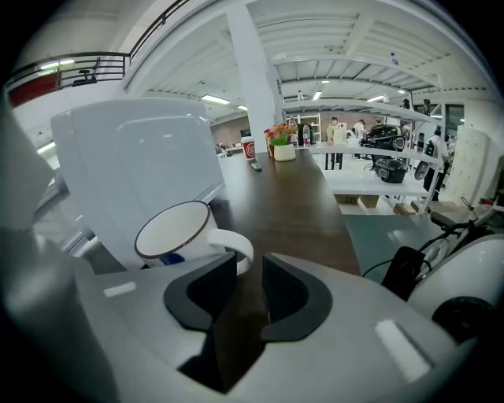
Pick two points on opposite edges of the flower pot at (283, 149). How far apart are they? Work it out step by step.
True size ≈ 10.1 cm
Opposite edges: (274, 154), (295, 151)
Size in pixels = √((295 - 274)² + (154 - 151)²) = 21 px
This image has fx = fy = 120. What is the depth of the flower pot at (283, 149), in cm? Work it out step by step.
Depth = focal length · true size / size in pixels = 120 · 10.1 / 21 = 57.7 cm
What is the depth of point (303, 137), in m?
0.971
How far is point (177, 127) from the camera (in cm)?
18.5
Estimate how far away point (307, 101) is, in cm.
76.4
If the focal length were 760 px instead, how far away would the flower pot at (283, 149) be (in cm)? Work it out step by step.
Depth = focal length · true size / size in pixels = 760 · 10.1 / 21 = 365.5 cm
